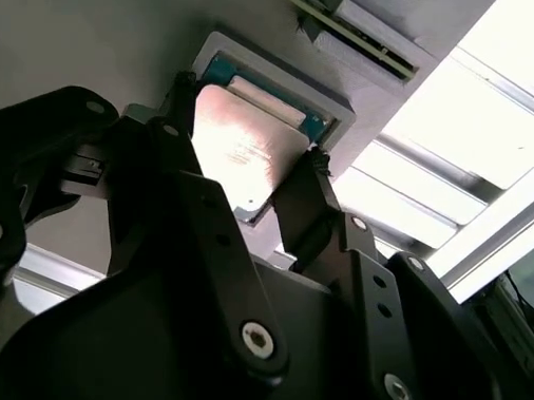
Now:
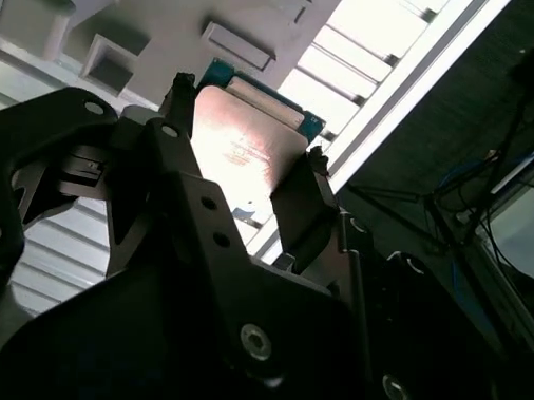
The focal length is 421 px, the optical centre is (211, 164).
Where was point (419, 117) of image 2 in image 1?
hidden
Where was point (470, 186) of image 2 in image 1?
hidden
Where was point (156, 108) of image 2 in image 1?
[71, 261]
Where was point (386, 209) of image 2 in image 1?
hidden
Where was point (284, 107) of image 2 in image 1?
moved
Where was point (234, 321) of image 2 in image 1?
on the gripper
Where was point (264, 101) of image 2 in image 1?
moved
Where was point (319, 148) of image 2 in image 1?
moved
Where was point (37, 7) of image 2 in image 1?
out of view
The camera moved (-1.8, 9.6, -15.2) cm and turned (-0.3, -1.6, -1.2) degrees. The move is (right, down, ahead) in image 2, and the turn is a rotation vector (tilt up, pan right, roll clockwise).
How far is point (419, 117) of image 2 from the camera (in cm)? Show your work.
Same point in image 1: hidden, so can't triangulate
Depth by eye ≈ 122.6 cm
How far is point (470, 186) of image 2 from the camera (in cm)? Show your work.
Same point in image 1: hidden, so can't triangulate
Depth by eye ≈ 124.9 cm
